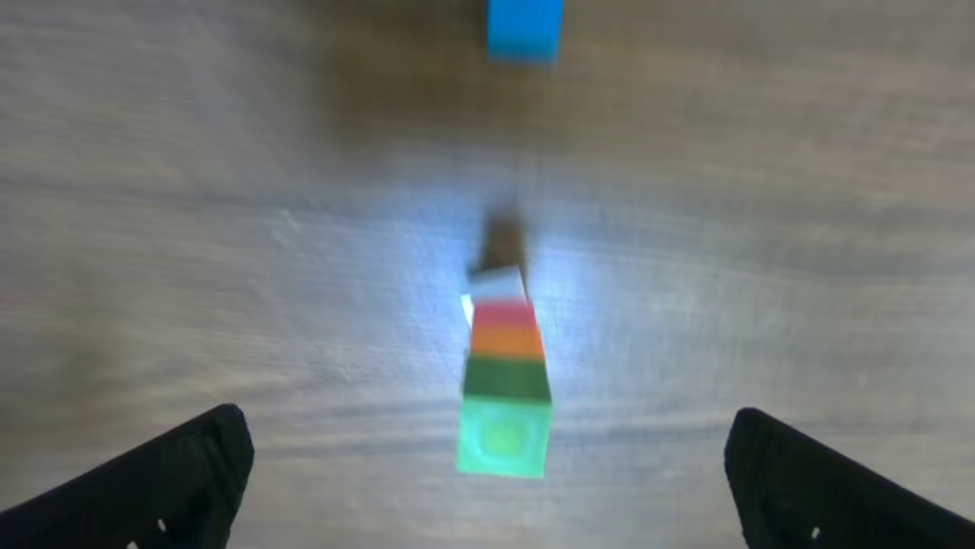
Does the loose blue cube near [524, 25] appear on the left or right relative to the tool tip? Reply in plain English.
For alignment with the loose blue cube near [524, 25], the direction of travel is right.
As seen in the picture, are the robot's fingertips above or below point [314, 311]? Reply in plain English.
The robot's fingertips appear below point [314, 311] in the picture.
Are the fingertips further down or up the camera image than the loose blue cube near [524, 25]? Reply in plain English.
The fingertips are further down in the camera image.
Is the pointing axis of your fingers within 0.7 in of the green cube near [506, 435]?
No.
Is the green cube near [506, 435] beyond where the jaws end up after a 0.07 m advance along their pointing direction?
No.
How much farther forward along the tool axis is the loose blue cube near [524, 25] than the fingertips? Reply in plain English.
Ignoring sideways offset, the loose blue cube near [524, 25] is ahead of the fingertips along the approach axis by 11.8 cm.
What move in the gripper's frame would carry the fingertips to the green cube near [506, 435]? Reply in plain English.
Measured from the fingertips in the gripper's frame, the green cube near [506, 435] lies 0.5 cm right, 3.2 cm down and 3.1 cm forward.
